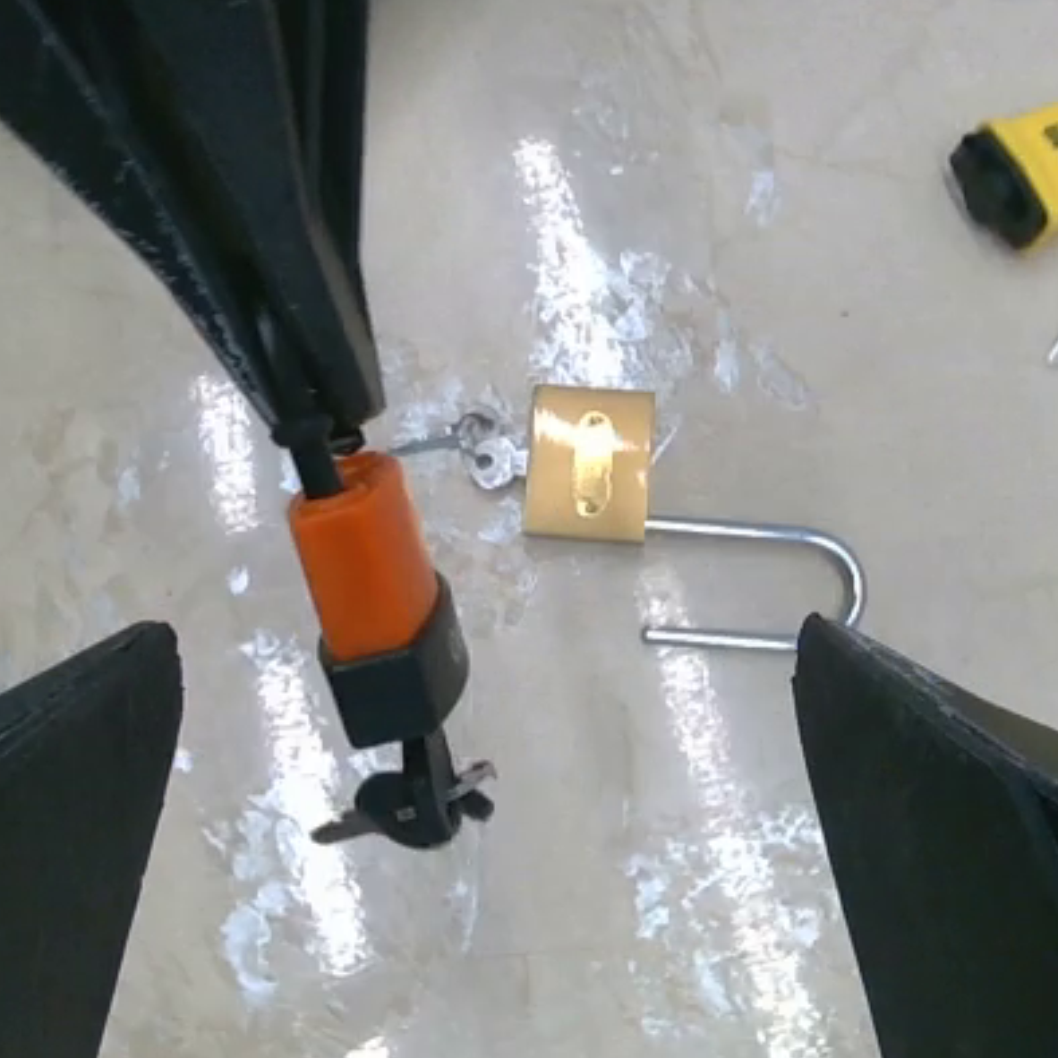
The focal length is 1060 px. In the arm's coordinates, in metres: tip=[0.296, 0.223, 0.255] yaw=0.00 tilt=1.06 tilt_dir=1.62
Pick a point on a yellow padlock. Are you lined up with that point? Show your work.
Yellow padlock: at (1037, 175)
Where the gripper would land if it went straight down: (545, 685)
Error right in the image ≈ 0.181 m
Error up in the image ≈ 0.180 m
Image right, in the arm's axes = (cos(yaw), sin(yaw)) = (cos(0.00), sin(0.00)) = (1.000, 0.000)
Image up, in the arm's axes = (-sin(yaw), cos(yaw)) = (0.000, 1.000)
Move = error right · image right + error up · image up = 0.181 · (1.000, 0.000) + 0.180 · (0.000, 1.000) = (0.181, 0.180) m
Goal = tip + move = (0.296, 0.223) + (0.181, 0.180) = (0.477, 0.403) m
Length of the move = √(0.181² + 0.180²) = 0.255 m
Lined up (within 0.02 m)? 0.255 ≥ 0.02, so no
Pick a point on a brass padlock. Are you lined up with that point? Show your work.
Brass padlock: at (589, 439)
Where the gripper would land if it went straight down: (545, 685)
Error right in the image ≈ 0.018 m
Error up in the image ≈ 0.089 m
Image right, in the arm's axes = (cos(yaw), sin(yaw)) = (cos(0.00), sin(0.00)) = (1.000, 0.000)
Image up, in the arm's axes = (-sin(yaw), cos(yaw)) = (0.000, 1.000)
Move = error right · image right + error up · image up = 0.018 · (1.000, 0.000) + 0.089 · (0.000, 1.000) = (0.018, 0.089) m
Goal = tip + move = (0.296, 0.223) + (0.018, 0.089) = (0.314, 0.312) m
Length of the move = √(0.018² + 0.089²) = 0.091 m
Lined up (within 0.02 m)? 0.091 ≥ 0.02, so no
